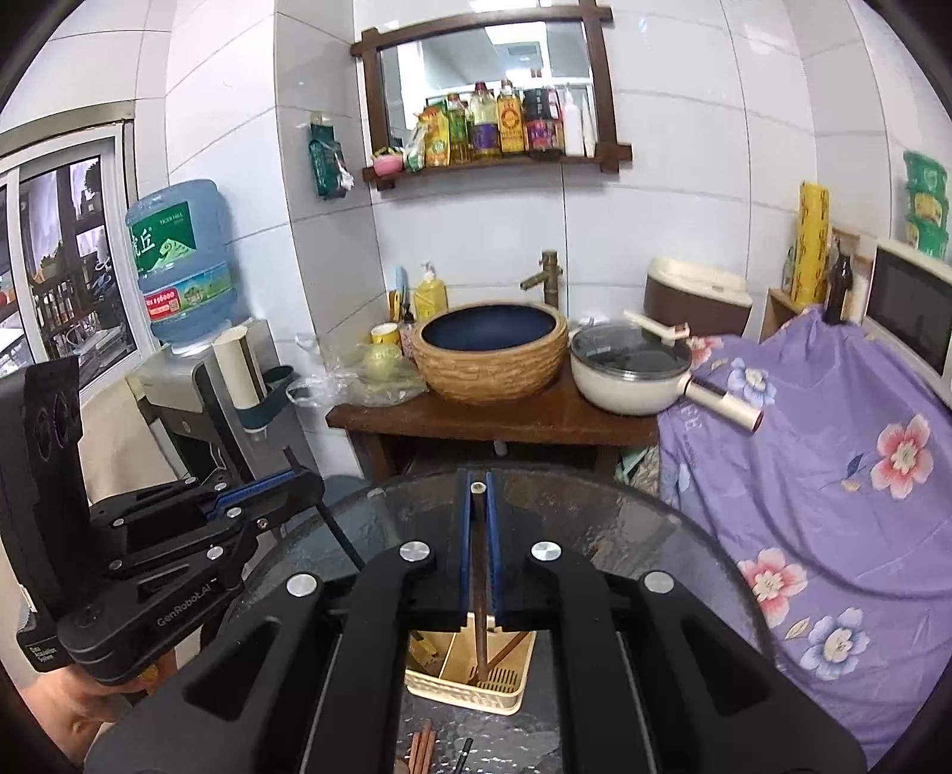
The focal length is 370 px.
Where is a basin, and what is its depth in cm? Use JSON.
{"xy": [454, 353], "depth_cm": 77.2}
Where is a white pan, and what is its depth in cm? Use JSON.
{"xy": [632, 367], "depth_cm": 69.7}
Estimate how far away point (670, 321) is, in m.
0.808
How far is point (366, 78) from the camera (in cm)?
80.1
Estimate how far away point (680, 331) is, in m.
0.710
